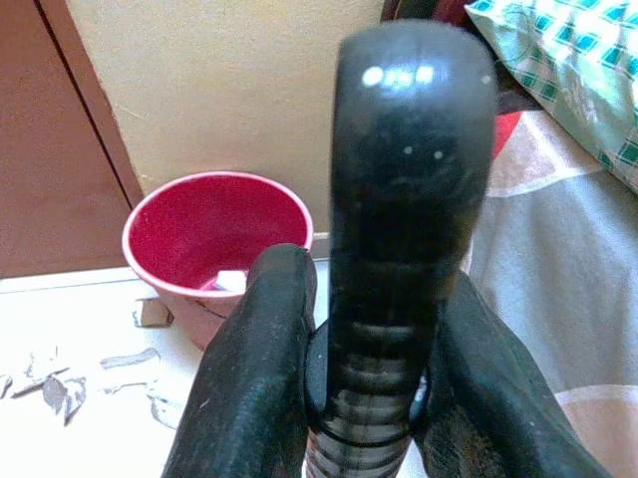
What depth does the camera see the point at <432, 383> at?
The camera is 6.8 centimeters from the point at <432, 383>.

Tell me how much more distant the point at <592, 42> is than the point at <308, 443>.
Estimated 25.4 centimeters.

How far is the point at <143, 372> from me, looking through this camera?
I'd estimate 77.2 centimeters.

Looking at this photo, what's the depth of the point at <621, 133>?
About 31.0 centimeters from the camera.

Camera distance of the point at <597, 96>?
Its depth is about 32.7 centimeters.

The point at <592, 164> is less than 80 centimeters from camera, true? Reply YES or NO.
YES

